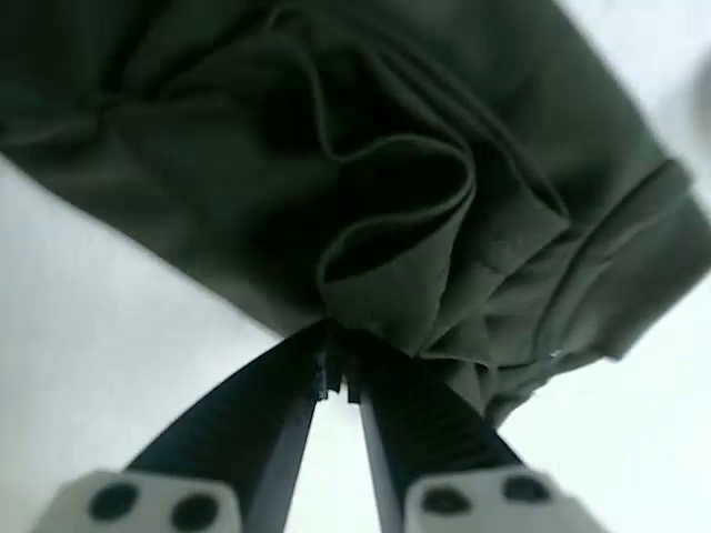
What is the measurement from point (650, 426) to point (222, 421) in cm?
16.4

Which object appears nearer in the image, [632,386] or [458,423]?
[458,423]

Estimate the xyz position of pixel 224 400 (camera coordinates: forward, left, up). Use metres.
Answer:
(0.100, 0.025, -0.028)

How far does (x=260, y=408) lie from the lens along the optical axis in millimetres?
98

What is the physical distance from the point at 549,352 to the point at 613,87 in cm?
8.1

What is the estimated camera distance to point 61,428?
16.5cm

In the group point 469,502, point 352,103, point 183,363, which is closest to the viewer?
point 469,502

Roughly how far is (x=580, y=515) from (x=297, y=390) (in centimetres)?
5.6

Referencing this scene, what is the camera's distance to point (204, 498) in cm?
7.3

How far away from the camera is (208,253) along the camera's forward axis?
14.2cm

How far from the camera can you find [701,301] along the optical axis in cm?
17.2

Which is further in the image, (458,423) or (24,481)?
(24,481)

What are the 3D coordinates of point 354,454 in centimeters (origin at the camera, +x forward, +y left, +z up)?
(17.7, -0.2, -6.9)

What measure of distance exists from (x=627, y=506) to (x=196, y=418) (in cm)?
17.9

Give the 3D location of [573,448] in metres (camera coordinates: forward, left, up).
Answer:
(0.184, -0.081, -0.069)

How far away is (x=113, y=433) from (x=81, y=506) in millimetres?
107

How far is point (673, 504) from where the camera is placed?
19.4 centimetres

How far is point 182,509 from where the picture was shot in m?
0.072

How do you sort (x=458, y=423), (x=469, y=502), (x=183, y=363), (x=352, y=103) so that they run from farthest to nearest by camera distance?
(x=183, y=363)
(x=352, y=103)
(x=458, y=423)
(x=469, y=502)

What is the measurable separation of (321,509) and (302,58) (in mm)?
151

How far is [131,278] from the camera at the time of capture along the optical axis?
154mm

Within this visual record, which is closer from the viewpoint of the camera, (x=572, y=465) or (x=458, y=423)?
(x=458, y=423)

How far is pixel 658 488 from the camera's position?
19.2 cm
